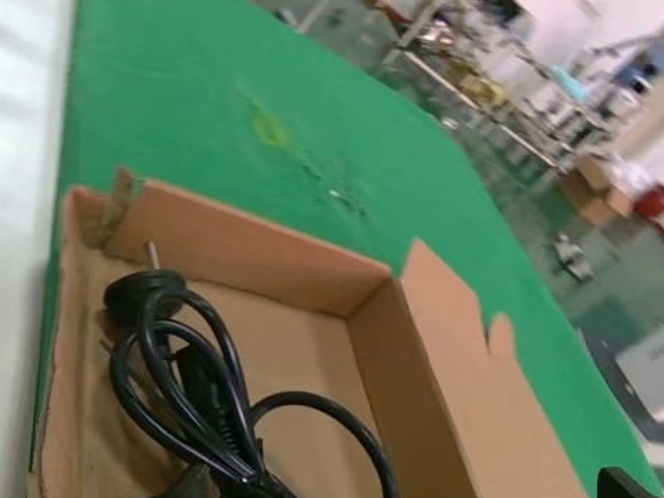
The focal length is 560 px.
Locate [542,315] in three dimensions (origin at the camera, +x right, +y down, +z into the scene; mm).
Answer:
(247, 78, 642)

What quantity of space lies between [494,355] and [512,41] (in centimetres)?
430.8

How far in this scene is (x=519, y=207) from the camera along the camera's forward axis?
392.1 centimetres

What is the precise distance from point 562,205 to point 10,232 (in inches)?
196.22

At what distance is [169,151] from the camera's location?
0.40 metres

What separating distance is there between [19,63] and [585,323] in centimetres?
332.8

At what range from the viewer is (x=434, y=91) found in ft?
14.97

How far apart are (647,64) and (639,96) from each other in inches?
17.14

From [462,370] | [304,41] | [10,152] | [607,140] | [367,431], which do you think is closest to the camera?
[367,431]

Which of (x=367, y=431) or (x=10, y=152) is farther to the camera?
(x=10, y=152)

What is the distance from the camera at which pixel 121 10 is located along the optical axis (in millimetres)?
481

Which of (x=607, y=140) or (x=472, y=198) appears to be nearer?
(x=472, y=198)

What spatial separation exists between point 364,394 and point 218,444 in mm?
148

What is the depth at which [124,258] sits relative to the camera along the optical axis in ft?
0.98

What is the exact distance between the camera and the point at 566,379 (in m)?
0.57

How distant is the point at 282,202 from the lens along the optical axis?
44.8cm

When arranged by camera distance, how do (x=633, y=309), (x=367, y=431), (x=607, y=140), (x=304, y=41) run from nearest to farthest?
(x=367, y=431)
(x=304, y=41)
(x=633, y=309)
(x=607, y=140)

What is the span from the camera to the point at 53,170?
325 millimetres

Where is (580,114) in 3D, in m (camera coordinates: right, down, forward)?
(2.350, -1.270, 5.129)

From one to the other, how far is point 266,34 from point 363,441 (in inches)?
21.57

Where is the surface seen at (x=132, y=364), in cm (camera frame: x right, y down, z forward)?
(-9.0, 5.3, 25.7)

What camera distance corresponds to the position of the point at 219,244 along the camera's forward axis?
311 millimetres

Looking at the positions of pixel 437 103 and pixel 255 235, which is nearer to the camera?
pixel 255 235
